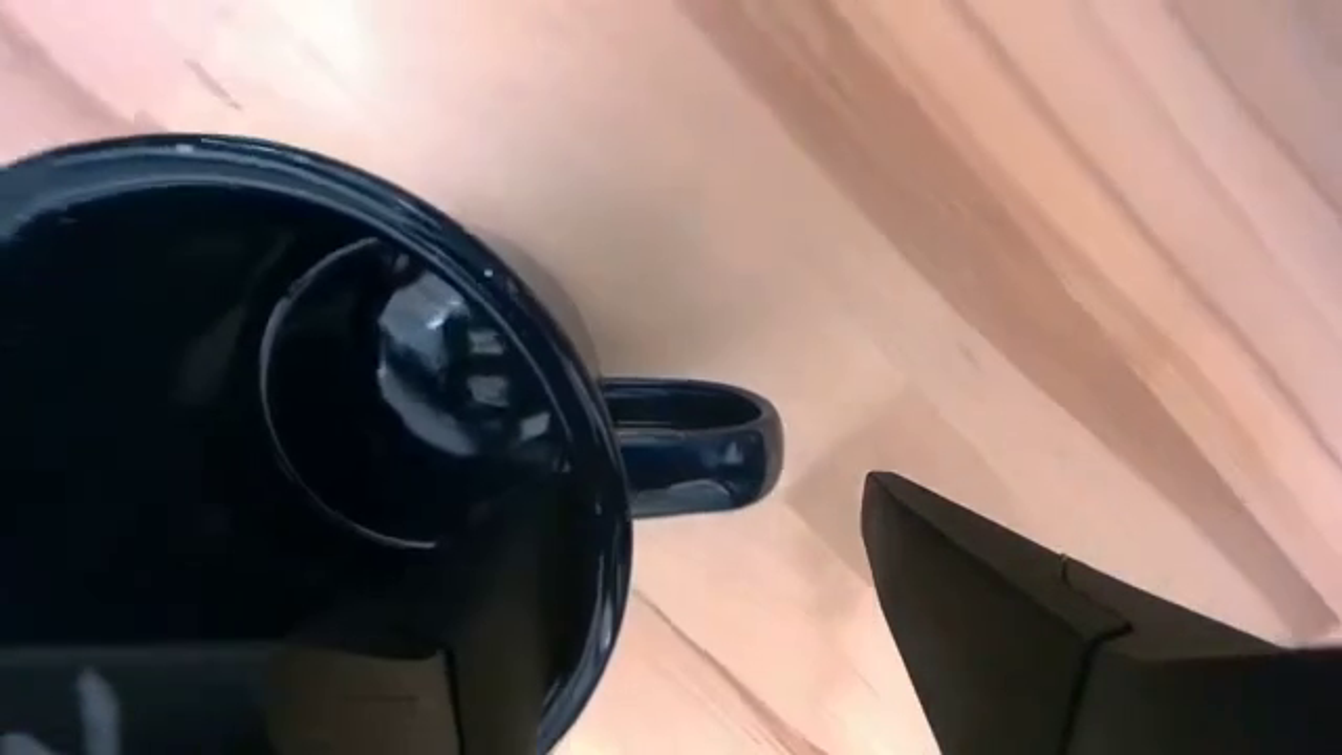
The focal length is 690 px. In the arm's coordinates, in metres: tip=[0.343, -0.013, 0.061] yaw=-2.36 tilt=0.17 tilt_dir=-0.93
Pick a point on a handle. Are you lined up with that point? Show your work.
Handle: pixel (693, 445)
Spot straight below the gripper: (731, 487)
Error right in the picture ~ -0.006 m
Error up in the picture ~ 0.006 m
Picture right, in the arm's axes = (cos(yaw), sin(yaw)) = (cos(-2.36), sin(-2.36)) = (-0.710, -0.704)
Picture up, in the arm's axes = (-sin(yaw), cos(yaw)) = (0.704, -0.710)
Move = error right * picture right + error up * picture up = -0.006 * (-0.710, -0.704) + 0.006 * (0.704, -0.710) = (0.008, 0.000) m
New position = tip + move = (0.343, -0.013) + (0.008, 0.000) = (0.351, -0.013) m
Length of the move = sqrt(0.008**2 + 0.000**2) = 0.008 m
Lined up (within 0.02 m)? 0.008 < 0.02, so yes
